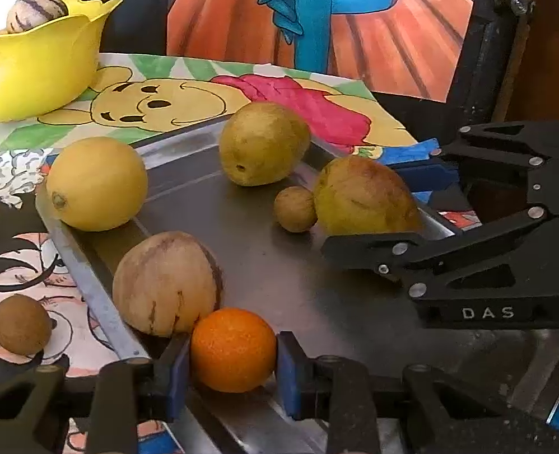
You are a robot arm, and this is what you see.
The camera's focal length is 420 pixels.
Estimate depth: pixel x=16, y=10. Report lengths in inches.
9.6

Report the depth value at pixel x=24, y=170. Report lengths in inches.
10.5

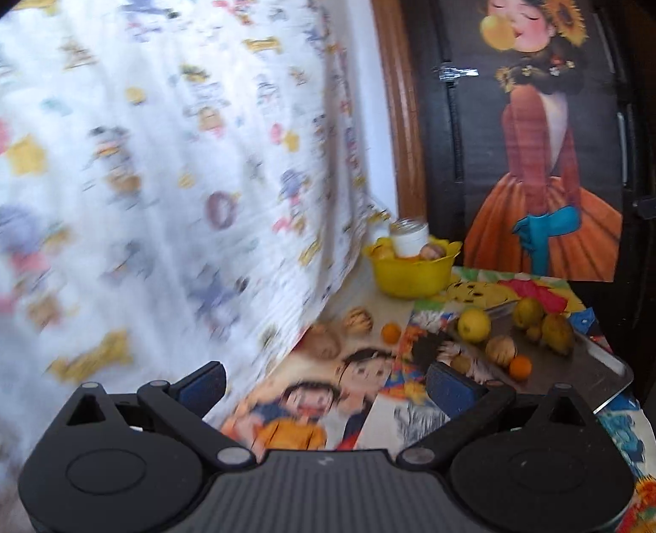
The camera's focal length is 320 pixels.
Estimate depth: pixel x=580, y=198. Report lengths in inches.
29.5

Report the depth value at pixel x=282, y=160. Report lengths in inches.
14.0

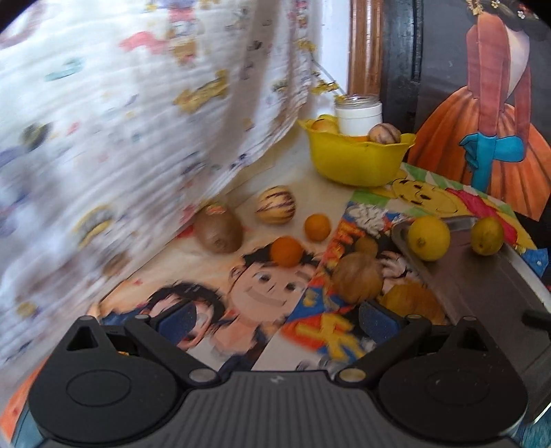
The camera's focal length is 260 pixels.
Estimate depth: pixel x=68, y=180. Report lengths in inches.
4.3

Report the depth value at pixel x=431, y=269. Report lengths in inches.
10.3

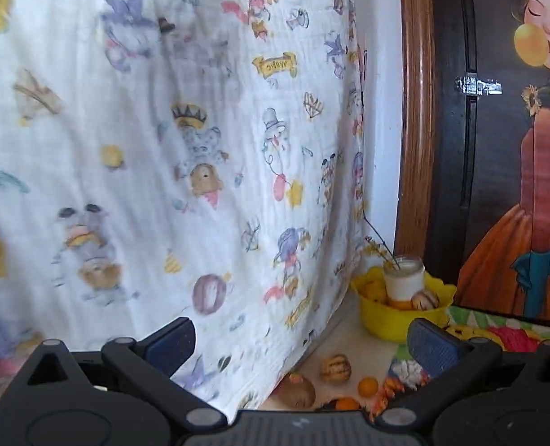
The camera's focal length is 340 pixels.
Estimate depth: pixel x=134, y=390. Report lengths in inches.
2.8

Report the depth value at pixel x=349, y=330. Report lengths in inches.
25.4

